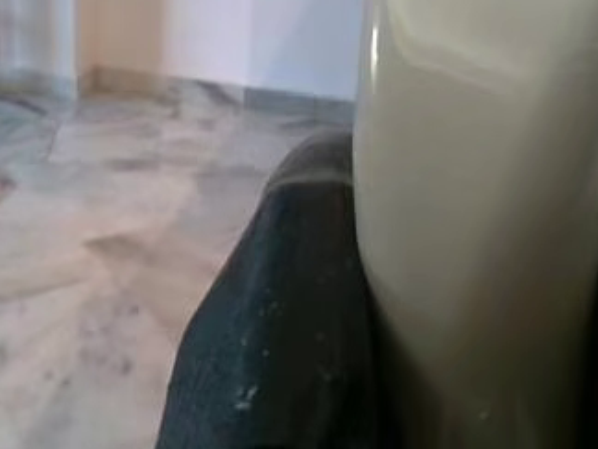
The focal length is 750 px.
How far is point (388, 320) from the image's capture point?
0.06 meters

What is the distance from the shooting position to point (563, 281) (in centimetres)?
6.0

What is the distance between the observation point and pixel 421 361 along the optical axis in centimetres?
6.3

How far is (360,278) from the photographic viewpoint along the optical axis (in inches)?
2.49

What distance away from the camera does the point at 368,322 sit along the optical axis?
61mm

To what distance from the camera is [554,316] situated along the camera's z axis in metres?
0.06

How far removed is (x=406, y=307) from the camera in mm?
61
